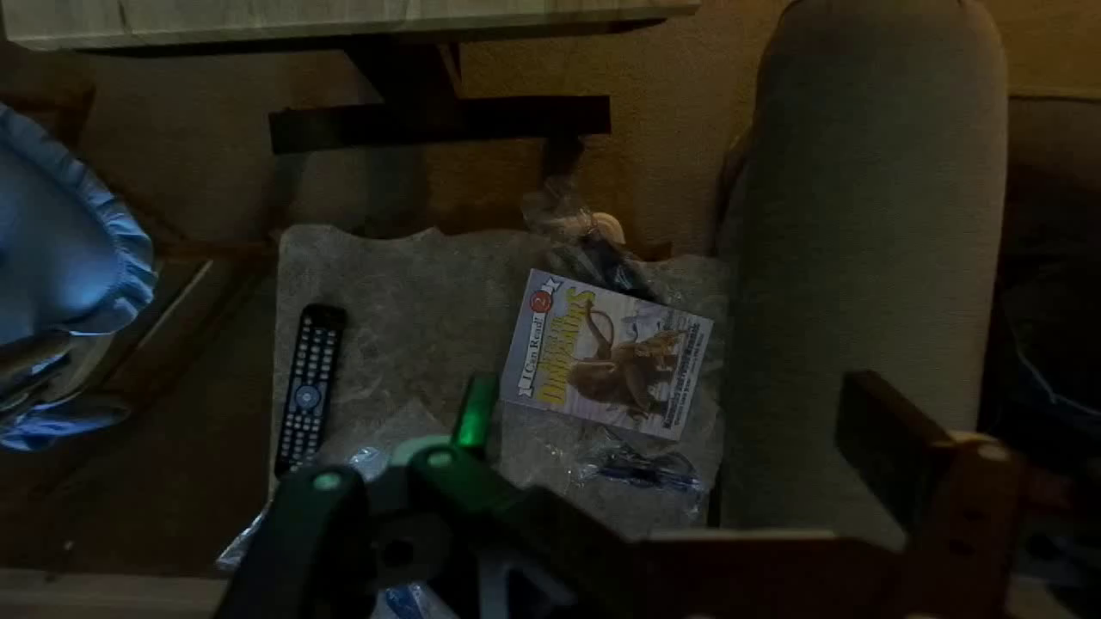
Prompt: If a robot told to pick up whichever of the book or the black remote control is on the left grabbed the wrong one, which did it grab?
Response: the book

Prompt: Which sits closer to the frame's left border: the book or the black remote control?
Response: the black remote control

